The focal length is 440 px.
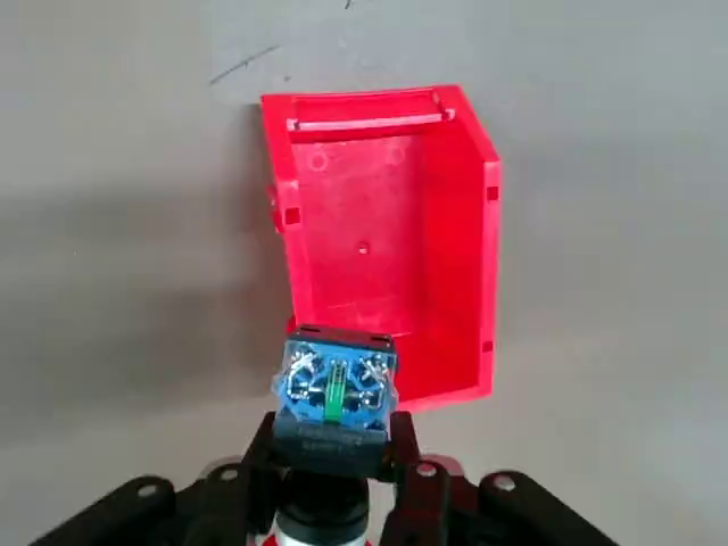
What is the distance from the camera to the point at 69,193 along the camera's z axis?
0.24m

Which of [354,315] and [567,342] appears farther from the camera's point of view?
[567,342]

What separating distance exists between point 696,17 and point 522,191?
0.17m

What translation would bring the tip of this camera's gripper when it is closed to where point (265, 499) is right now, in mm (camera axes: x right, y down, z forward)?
(-17, 4, -42)

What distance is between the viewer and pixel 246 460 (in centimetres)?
11.7

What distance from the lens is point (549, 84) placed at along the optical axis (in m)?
0.29

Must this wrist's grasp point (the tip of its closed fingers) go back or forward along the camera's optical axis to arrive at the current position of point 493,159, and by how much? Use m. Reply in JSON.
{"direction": "forward", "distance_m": 0.061}

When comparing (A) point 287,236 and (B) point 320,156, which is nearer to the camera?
(A) point 287,236

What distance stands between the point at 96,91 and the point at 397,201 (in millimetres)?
179

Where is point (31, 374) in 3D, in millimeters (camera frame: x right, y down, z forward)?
(-204, 61, 266)

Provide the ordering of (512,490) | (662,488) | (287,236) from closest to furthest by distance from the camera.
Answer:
(512,490) → (287,236) → (662,488)

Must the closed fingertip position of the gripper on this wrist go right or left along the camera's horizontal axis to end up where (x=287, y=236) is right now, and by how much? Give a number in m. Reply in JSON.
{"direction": "left", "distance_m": 0.027}

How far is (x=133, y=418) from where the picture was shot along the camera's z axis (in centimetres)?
29.1

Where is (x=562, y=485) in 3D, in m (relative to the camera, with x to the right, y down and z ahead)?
(0.187, 0.200, 0.415)

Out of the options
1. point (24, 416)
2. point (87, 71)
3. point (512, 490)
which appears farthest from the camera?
point (24, 416)

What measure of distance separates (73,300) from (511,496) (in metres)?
0.26

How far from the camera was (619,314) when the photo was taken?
369mm

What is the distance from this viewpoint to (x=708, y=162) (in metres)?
0.34

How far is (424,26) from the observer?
262 millimetres

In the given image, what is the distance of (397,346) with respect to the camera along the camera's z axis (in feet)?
1.00

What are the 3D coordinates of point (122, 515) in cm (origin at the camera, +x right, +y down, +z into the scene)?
(-5.2, 5.1, 9.3)

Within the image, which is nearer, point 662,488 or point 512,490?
point 512,490

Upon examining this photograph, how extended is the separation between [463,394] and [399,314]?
76 millimetres

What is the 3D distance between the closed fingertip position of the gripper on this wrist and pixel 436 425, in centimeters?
22.1

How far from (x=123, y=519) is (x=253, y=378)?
214 millimetres

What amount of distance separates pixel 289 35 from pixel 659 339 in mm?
387

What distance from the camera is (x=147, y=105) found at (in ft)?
0.78
